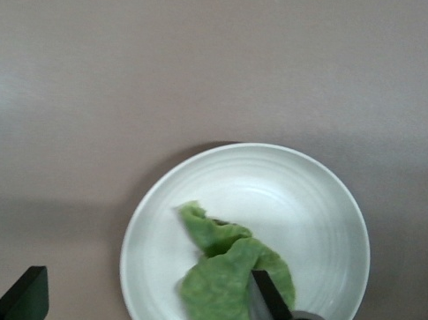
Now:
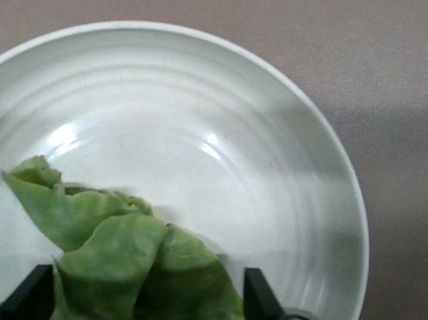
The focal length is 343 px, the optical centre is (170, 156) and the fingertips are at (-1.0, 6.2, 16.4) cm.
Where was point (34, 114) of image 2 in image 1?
[195, 179]
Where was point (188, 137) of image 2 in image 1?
[272, 193]
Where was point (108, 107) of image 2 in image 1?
[234, 177]
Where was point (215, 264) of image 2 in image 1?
[284, 265]
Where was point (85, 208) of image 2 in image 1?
[225, 232]
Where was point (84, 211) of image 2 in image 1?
[224, 233]
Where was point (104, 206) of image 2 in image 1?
[234, 232]
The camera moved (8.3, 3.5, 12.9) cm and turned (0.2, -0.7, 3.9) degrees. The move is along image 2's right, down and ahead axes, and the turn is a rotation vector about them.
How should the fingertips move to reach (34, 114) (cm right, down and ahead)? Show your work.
In image 1: (195, 179)
Lens distortion: small
Without the rotation = (195, 179) rotated by (-0.2, 0.7, -3.9) degrees = (201, 178)
Shift in x = 201 - 34 = 167 px
Pixels from centre = 201 - 170 = 31 px
Depth = (focal length · move right - pixels from centre · move ahead) / shift = (343 · 8.3 - 31 · 12.9) / 167 = (2846.9 - 399.9) / 167 = 2447 / 167 = 14.7 cm
Right of the camera = (x - centre x) · depth / focal length = (34 - 170) · 14.7 / 343 = -5.8 cm
Down from the camera = (y - centre y) · depth / focal length = (114 - 156) · 14.7 / 343 = -1.8 cm
From the fingertips = (right, down, depth) - fingertips = (-5.8, -1.8, 14.7) - (-1.0, 6.2, 16.4) = (-4.8, -8.0, -1.7) cm
If I closed now, would that point be between the fingertips? no
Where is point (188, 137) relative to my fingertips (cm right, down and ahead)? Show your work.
In image 1: (272, 193)
Lens distortion: small
Without the rotation = (272, 193) rotated by (-0.2, 0.7, -3.9) degrees = (279, 187)
Shift in x = 279 - 188 = 91 px
Pixels from centre = 279 - 170 = 109 px
Depth = (focal length · move right - pixels from centre · move ahead) / shift = (343 · 8.3 - 109 · 12.9) / 91 = (2846.9 - 1406.1) / 91 = 1440.8 / 91 = 15.8 cm
Right of the camera = (x - centre x) · depth / focal length = (188 - 170) · 15.8 / 343 = 0.8 cm
Down from the camera = (y - centre y) · depth / focal length = (137 - 156) · 15.8 / 343 = -0.9 cm
From the fingertips = (right, down, depth) - fingertips = (0.8, -0.9, 15.8) - (-1.0, 6.2, 16.4) = (1.8, -7.1, -0.6) cm
If I closed now, would that point be between the fingertips? no
